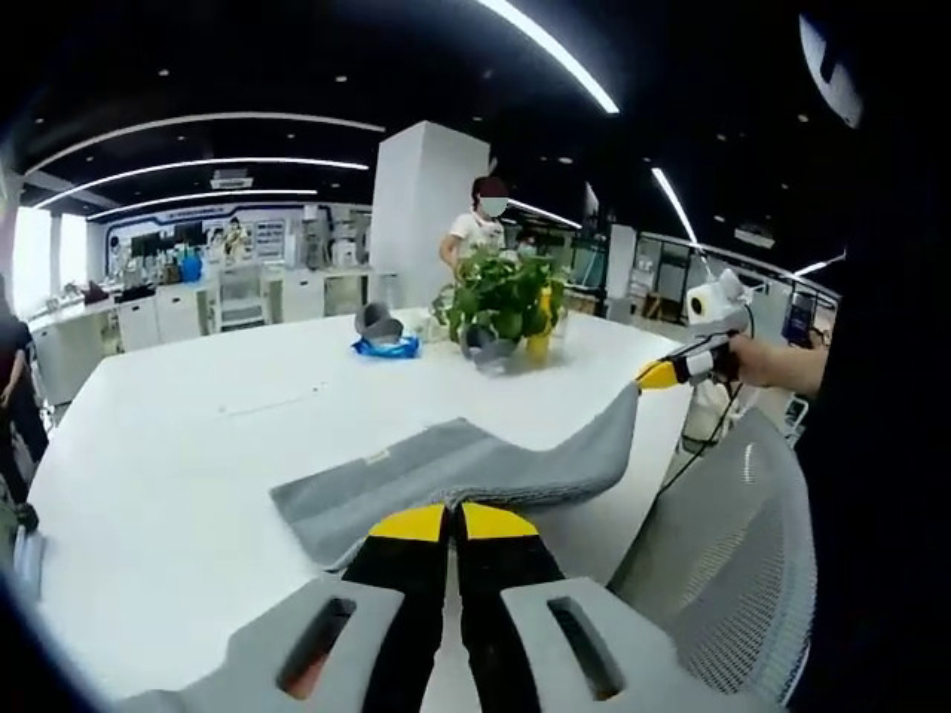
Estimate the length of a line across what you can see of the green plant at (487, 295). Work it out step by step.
Actual span ≈ 35.7 cm
Edge pixels: (440, 295), (562, 295)
Span in pixels = 562 − 440 = 122 px
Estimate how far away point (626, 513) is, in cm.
34.5
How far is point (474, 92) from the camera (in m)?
2.341
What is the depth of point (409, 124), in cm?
311.9
